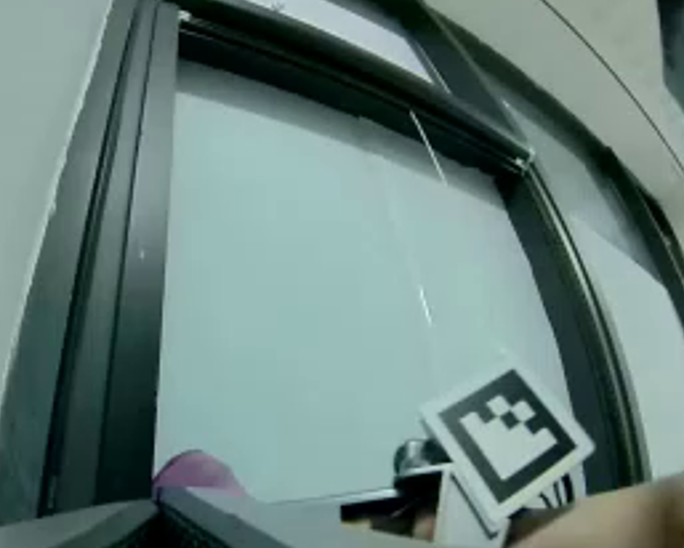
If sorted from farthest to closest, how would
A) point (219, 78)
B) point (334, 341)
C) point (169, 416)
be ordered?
point (219, 78)
point (334, 341)
point (169, 416)

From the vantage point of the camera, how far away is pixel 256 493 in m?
0.319

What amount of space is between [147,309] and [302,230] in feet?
0.925

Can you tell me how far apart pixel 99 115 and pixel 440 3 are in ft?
5.626

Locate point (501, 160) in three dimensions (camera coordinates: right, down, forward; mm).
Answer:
(353, -239, 927)

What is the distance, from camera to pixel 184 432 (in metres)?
0.307

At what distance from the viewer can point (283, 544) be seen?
77mm

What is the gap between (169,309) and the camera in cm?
35.3

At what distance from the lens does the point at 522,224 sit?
34.61 inches

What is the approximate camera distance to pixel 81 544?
0.200ft

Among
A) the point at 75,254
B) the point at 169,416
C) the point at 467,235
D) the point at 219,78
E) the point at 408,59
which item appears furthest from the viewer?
the point at 408,59

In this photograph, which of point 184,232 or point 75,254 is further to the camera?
point 184,232

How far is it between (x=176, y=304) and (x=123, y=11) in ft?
1.273

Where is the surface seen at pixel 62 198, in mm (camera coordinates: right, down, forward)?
(-199, -62, 246)

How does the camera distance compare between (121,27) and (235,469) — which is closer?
(235,469)

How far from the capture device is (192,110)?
0.526m

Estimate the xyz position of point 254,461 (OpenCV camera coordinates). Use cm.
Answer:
(-6.7, 16.6, 33.2)

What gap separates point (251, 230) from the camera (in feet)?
1.529

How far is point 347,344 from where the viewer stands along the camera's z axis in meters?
0.461

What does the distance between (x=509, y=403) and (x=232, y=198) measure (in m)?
0.377

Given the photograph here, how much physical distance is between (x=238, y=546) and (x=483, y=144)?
3.085 ft

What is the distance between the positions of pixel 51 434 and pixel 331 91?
68.9 cm

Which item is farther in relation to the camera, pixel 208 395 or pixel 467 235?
pixel 467 235
